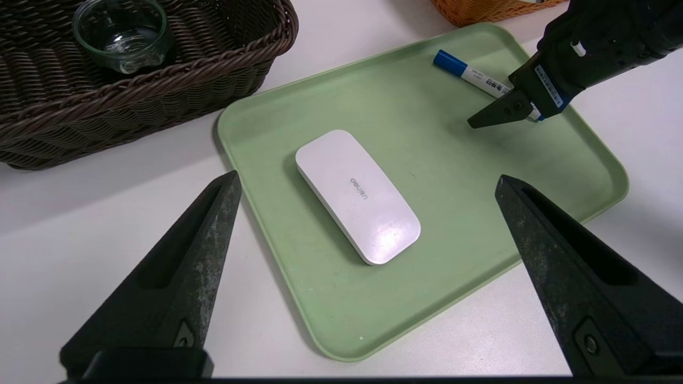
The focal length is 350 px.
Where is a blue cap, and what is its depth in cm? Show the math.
Location: (446, 62)
Edge pixels: (436, 55), (463, 71)
Apparent size = √((463 − 436)² + (71 − 55)²) = 31 px
Physical size ≈ 3.7 cm
Distance = focal length × physical size ÷ apparent size = 350 × 3.7 ÷ 31 = 41.8 cm
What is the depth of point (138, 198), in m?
0.311
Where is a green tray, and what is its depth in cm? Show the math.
Location: (387, 97)
Edge pixels: (351, 64), (485, 282)
Apparent size = √((485 − 351)² + (282 − 64)²) = 256 px
Physical size ≈ 26.9 cm
Distance = focal length × physical size ÷ apparent size = 350 × 26.9 ÷ 256 = 36.8 cm
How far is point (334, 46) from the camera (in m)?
0.407
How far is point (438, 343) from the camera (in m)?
0.293
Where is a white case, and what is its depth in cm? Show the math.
Location: (356, 192)
Edge pixels: (317, 138), (399, 251)
Apparent size = √((399 − 317)² + (251 − 138)²) = 140 px
Physical size ≈ 12.8 cm
Distance = focal length × physical size ÷ apparent size = 350 × 12.8 ÷ 140 = 32.0 cm
